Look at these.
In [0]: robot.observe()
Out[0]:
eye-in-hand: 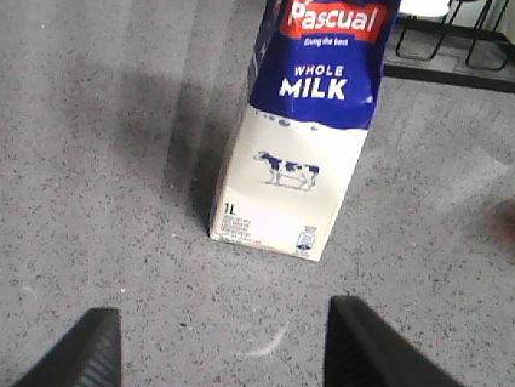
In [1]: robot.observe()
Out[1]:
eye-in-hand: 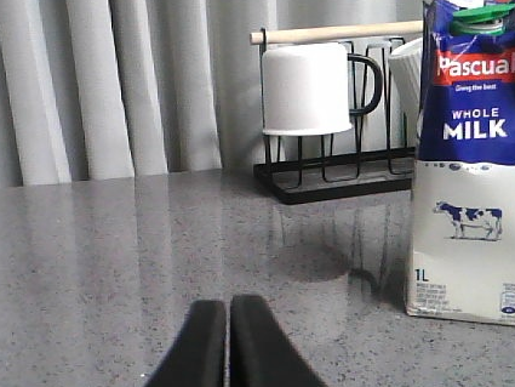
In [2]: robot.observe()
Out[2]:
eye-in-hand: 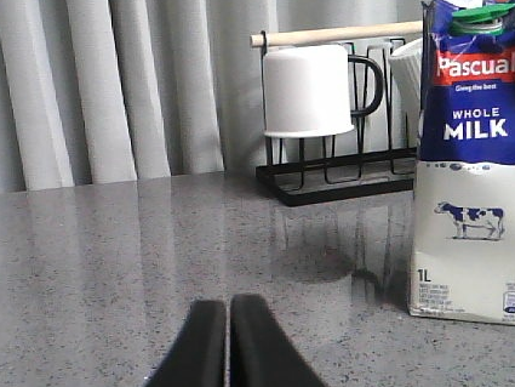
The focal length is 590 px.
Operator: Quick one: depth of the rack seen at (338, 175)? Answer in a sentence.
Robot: The distance from the camera to the rack seen at (338, 175) is 71.3 cm.
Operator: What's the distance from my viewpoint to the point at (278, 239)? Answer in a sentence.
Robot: The camera is separated from the point at (278, 239) by 55.1 cm.
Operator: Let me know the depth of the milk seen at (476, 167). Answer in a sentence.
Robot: Relative to the camera, the milk seen at (476, 167) sits at a depth of 36.0 cm.
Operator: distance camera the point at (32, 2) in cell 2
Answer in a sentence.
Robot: From where the picture was taken, the point at (32, 2) in cell 2 is about 70.0 cm away.
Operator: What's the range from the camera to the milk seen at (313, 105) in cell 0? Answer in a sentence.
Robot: In camera coordinates, the milk seen at (313, 105) in cell 0 has a depth of 31.0 cm.
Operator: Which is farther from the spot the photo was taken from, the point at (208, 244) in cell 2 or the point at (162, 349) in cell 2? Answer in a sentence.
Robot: Of the point at (208, 244) in cell 2 and the point at (162, 349) in cell 2, the camera is farther from the point at (208, 244) in cell 2.
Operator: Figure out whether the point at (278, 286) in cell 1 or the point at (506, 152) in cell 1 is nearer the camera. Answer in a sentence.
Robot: Of the point at (506, 152) in cell 1 and the point at (278, 286) in cell 1, the shallower in depth is the point at (506, 152) in cell 1.
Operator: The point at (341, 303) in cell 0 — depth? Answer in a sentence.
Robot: The point at (341, 303) in cell 0 sits 11.0 cm from the camera.
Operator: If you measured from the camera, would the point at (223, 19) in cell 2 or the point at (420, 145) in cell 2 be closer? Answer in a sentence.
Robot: In the comparison between the point at (223, 19) in cell 2 and the point at (420, 145) in cell 2, the closer to the camera is the point at (420, 145) in cell 2.
